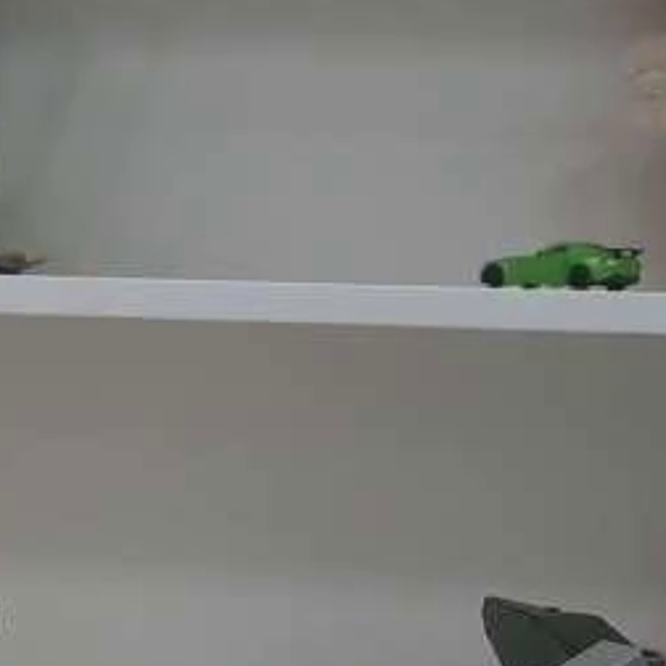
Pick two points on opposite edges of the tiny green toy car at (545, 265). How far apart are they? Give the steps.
Real size ≈ 7.8 cm
Edges: (484, 265), (643, 265)
Size in pixels = 643 - 484 = 159 px
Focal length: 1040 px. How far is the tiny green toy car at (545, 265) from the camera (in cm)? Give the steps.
Distance = focal length · real size / size in pixels = 1040 · 7.8 / 159 = 51.0 cm
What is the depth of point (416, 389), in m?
0.705
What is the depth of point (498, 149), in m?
0.685
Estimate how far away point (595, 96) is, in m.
0.676
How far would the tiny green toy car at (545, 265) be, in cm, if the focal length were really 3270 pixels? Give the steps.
Distance = focal length · real size / size in pixels = 3270 · 7.8 / 159 = 160.4 cm
